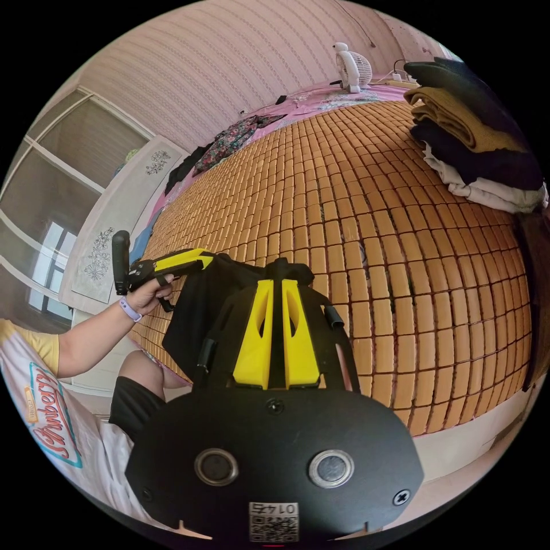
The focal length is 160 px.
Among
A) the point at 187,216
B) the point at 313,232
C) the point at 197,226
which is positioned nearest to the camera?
the point at 313,232

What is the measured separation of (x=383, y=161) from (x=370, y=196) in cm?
10.8

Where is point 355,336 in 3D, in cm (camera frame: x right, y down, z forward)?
(9.0, 6.3, 15.9)

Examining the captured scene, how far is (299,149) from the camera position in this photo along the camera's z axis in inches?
13.49

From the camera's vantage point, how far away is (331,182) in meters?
0.255

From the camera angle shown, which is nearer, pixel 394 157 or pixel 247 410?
pixel 247 410

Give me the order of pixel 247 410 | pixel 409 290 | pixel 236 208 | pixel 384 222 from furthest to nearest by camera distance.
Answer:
pixel 236 208, pixel 384 222, pixel 409 290, pixel 247 410

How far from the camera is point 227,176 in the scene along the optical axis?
1.647 ft

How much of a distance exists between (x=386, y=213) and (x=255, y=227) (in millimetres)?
231

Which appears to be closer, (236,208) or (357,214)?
(357,214)

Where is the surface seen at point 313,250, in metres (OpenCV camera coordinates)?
(0.054, -0.043, 0.223)

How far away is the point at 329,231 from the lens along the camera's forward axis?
219mm

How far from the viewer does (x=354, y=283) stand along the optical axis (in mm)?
179

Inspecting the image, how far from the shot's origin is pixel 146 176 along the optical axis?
104.3 centimetres

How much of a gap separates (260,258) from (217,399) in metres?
0.238

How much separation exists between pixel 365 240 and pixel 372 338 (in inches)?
4.83

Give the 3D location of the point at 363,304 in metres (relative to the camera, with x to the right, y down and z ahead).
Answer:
(0.101, 0.028, 0.166)

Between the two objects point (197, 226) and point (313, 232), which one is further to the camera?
point (197, 226)

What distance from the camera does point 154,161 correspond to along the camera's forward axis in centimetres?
108.1

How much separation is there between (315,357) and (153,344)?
534 millimetres

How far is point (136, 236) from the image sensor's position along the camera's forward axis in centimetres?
99.7

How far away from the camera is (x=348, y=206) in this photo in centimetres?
21.5

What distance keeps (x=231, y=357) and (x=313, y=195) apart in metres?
0.281
